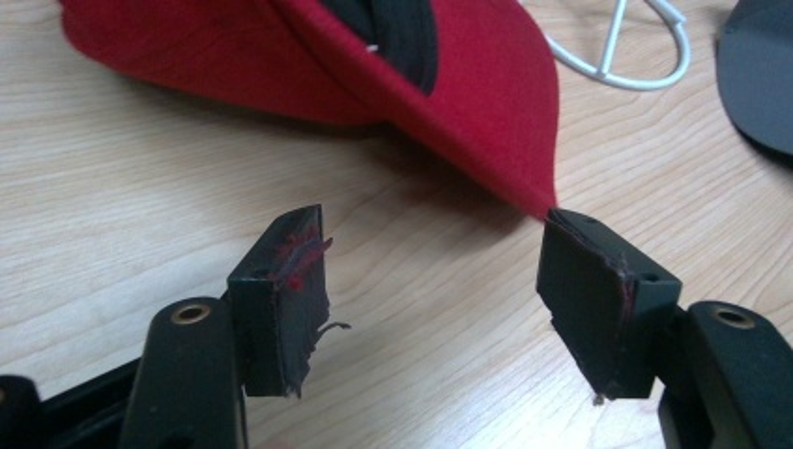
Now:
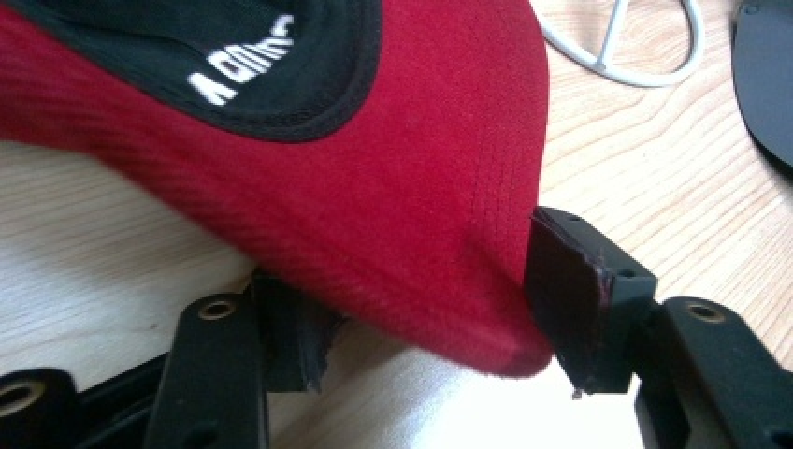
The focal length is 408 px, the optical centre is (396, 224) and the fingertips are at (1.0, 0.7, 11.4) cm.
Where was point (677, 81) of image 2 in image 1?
[668, 85]
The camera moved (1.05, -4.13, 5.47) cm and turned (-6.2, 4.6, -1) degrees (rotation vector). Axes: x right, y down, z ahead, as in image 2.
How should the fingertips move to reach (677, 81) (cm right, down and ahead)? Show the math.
Match in image 1: (668, 85)
Lens distortion: small
With the camera's turn undone = (668, 85) rotated by (6.2, -4.6, 1) degrees = (636, 47)
Disparity in x = 636 - 677 = -41 px
Pixels from centre = 636 - 396 = 240 px
Depth = (focal length · move right - pixels from centre · move ahead) / disparity = (408 · 1.05 - 240 · 5.47) / (-41) = (428.4 - 1312.8) / (-41) = -884.4 / (-41) = 21.6 cm
Right of the camera ≈ 15.1 cm
Down from the camera ≈ -7.7 cm
Offset = (right, down, depth) - fingertips = (15.1, -7.7, 21.6) - (1.0, 0.7, 11.4) = (14.1, -8.4, 10.2) cm
Is that point where the fingertips would close? no
